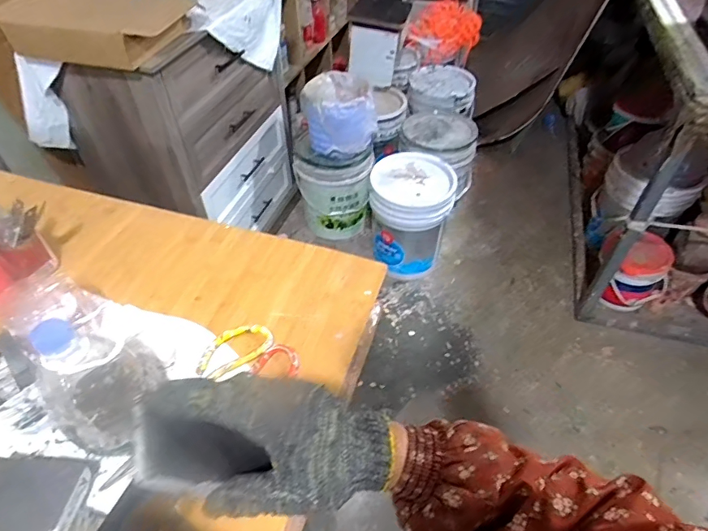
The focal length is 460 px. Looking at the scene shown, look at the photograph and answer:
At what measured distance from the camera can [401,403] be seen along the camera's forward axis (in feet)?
4.85

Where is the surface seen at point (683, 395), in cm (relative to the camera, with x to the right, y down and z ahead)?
(111.6, 44.1, 153.0)

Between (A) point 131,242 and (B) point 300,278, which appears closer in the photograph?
(B) point 300,278

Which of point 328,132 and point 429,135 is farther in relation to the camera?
point 429,135

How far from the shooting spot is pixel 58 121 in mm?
1326

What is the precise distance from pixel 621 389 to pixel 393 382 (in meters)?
0.79

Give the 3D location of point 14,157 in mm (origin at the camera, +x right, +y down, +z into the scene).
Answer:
(-994, -315, 1346)

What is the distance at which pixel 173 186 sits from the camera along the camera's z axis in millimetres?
1424

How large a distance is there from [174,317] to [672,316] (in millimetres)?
1847

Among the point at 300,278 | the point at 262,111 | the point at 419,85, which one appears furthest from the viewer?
the point at 419,85

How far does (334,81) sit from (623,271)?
128.7 cm

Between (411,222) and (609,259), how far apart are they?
0.70 metres

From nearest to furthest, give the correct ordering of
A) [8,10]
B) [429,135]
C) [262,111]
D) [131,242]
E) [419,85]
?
[131,242], [8,10], [262,111], [429,135], [419,85]

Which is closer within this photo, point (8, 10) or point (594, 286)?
point (8, 10)

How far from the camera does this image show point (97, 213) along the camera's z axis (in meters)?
0.77

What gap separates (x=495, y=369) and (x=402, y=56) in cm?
182.1

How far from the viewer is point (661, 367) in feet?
5.24

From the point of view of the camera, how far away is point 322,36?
268.6 centimetres

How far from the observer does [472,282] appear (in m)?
1.84

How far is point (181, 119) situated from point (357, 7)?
53.64 inches

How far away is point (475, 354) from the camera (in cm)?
161.1

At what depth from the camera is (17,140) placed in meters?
1.35

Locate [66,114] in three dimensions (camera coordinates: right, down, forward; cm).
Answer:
(-82.9, -43.2, 133.3)
